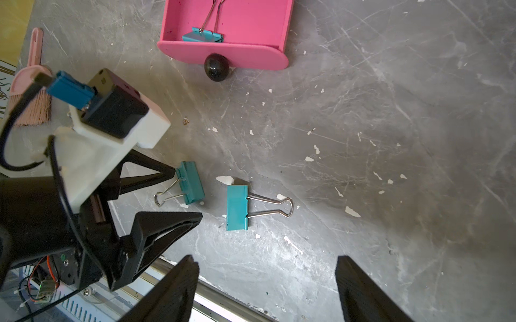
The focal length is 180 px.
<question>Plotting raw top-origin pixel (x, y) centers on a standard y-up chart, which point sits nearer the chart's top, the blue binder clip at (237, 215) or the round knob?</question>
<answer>the blue binder clip</answer>
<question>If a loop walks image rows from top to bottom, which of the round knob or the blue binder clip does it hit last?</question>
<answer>the blue binder clip</answer>
